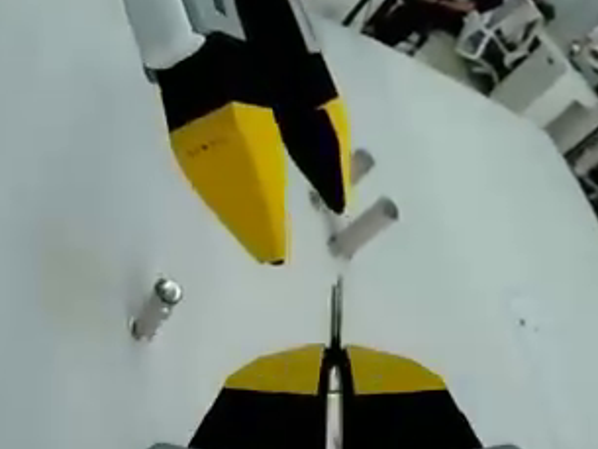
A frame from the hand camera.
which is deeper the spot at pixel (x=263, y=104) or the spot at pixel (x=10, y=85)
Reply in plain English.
the spot at pixel (x=10, y=85)
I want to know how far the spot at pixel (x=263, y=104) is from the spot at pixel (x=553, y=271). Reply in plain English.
Best guess: 23.2 inches.
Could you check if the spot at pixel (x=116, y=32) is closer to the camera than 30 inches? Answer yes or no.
yes
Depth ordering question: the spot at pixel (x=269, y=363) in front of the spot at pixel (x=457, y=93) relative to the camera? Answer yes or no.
yes
